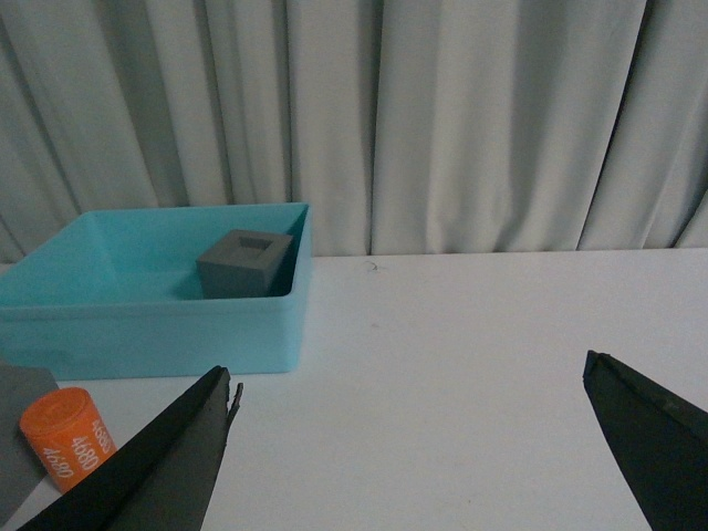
If you measured straight from the surface at <366, 47> to the surface at <571, 336> with a ruler, what would you get (cm)? Digits only. Answer: 42.7
If you measured straight from the surface at <197, 212> to the surface at <490, 196> with a ruler, what would you get (cm)? Digits only. Answer: 42.4
If you measured straight from the surface at <657, 71> to the surface at <248, 500> with a ruler, what would you get (cm)? Digits only. Answer: 65.3
Quick one: depth of the surface at <366, 47> (cm)? Digits only. Answer: 53.4
Am I right that the surface at <248, 500> is closer to the camera than the surface at <490, 196>, or not? Answer yes or no. Answer: Yes.
How much distance separates the camera from the surface at <657, 71> (cm)? Digits only. Answer: 53.4
From this vantage point, how far off is the surface at <63, 39> (cm)? Digits only. Answer: 51.1
